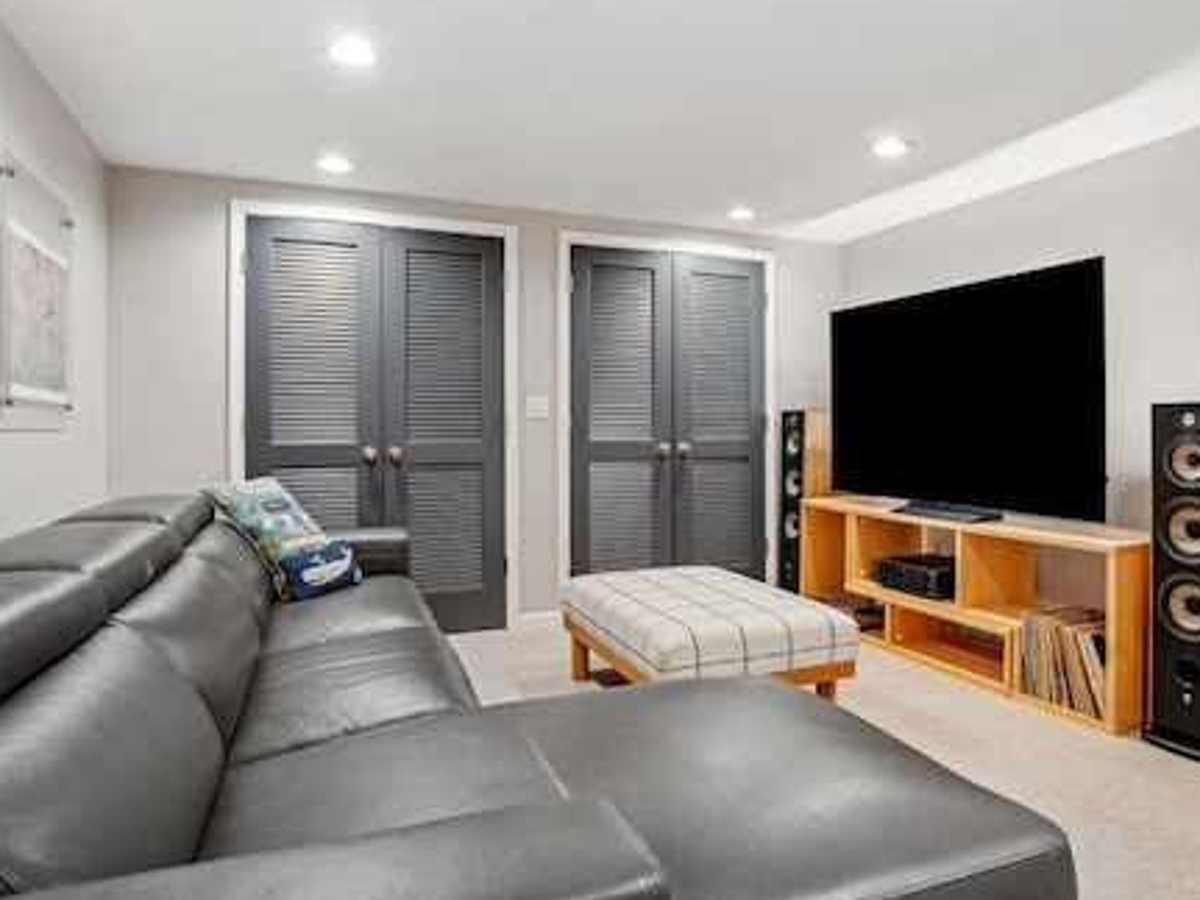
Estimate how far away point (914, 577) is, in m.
3.821
